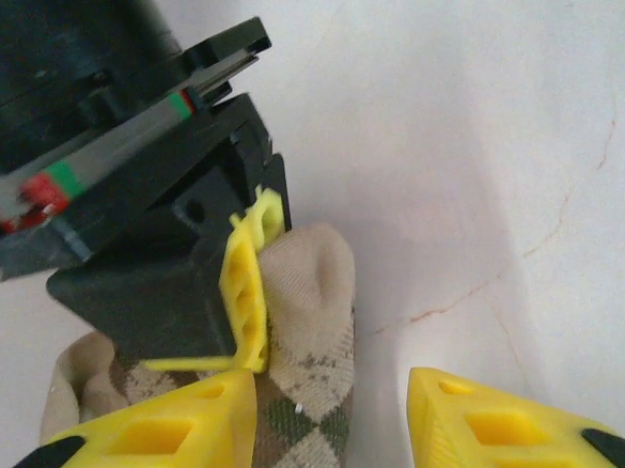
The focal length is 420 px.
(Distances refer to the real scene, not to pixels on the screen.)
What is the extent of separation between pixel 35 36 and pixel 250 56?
6.0cm

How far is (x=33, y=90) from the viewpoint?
0.080 metres

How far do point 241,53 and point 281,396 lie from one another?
101mm

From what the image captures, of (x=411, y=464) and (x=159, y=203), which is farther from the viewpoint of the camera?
(x=411, y=464)

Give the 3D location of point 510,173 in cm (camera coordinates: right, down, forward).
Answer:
(7.8, -2.4, 16.4)

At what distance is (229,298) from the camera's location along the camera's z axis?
107mm

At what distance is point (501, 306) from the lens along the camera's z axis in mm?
147

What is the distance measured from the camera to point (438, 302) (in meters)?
0.156

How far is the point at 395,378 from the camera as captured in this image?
5.98 inches

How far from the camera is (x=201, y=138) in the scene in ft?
0.310

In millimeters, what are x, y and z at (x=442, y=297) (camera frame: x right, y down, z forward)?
(49, 24, 156)

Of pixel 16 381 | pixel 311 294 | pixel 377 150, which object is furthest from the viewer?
pixel 16 381

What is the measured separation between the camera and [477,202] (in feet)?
0.540

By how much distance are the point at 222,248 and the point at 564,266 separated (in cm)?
11.8

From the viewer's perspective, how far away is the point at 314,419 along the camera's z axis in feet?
0.409

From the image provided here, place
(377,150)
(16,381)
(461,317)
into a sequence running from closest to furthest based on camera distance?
(461,317), (377,150), (16,381)

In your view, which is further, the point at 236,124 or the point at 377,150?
the point at 377,150

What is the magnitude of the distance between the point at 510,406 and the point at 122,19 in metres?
0.105

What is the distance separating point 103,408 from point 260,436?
83 millimetres

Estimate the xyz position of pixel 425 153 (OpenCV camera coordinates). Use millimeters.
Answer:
(49, -35, 182)

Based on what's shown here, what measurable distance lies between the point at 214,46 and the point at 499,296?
0.123 meters

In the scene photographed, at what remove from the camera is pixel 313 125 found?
0.213 m

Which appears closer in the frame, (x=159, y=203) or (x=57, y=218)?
(x=57, y=218)
